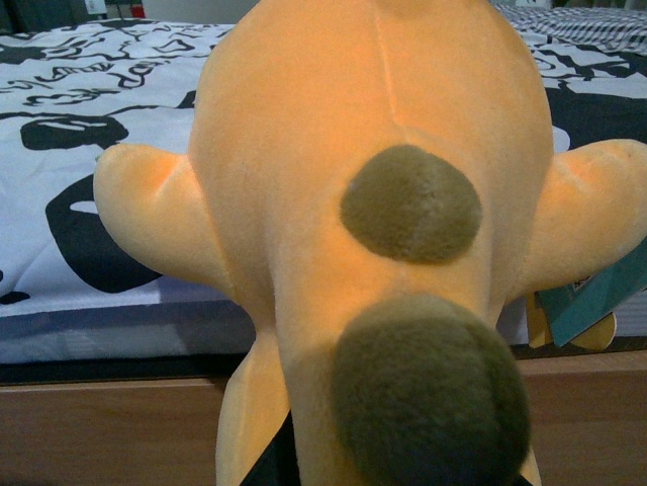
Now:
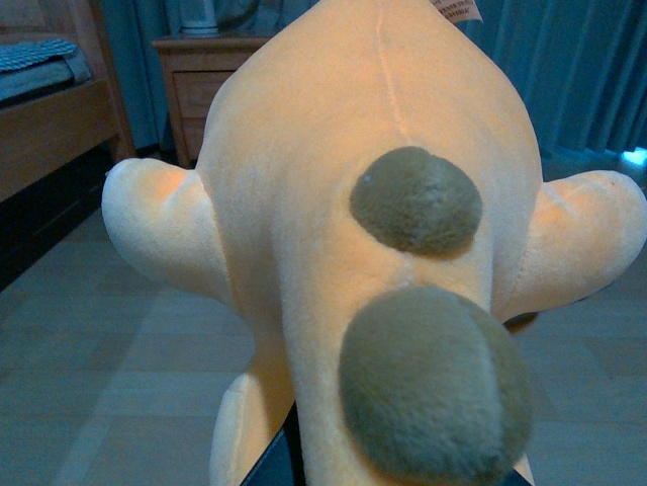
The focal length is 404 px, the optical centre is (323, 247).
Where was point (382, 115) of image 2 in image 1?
moved
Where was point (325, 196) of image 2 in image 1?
moved
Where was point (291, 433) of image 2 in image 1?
on the gripper
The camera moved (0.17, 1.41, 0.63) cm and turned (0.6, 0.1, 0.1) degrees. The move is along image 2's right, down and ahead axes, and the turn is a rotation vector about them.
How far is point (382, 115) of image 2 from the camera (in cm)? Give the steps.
In image 1: it moved, so can't triangulate
Depth ~ 8.2 cm
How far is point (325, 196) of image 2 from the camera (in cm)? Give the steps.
In image 1: it moved, so can't triangulate
Depth ~ 7.0 cm
